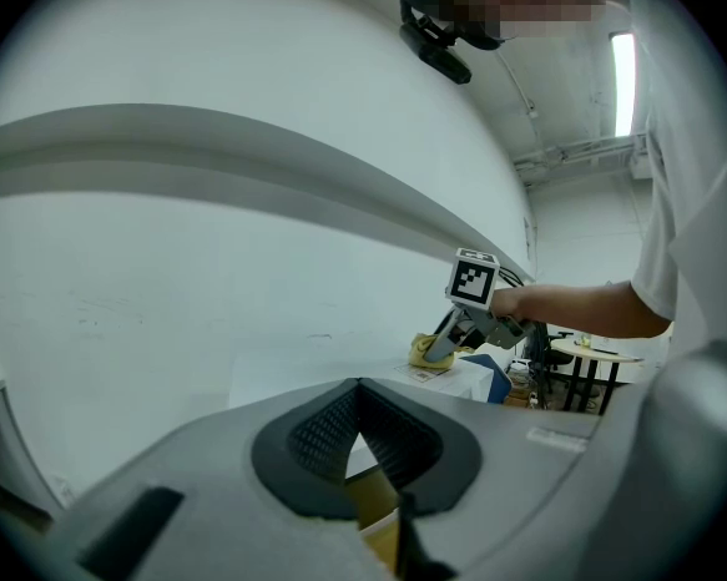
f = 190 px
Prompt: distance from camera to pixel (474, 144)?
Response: 116.7 cm

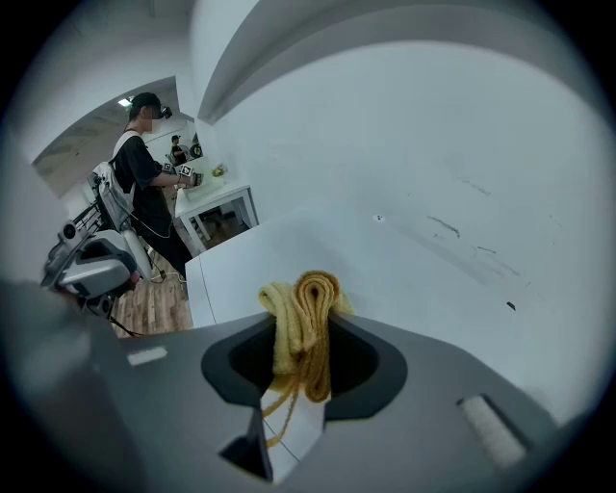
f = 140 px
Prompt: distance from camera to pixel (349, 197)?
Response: 41.3 cm

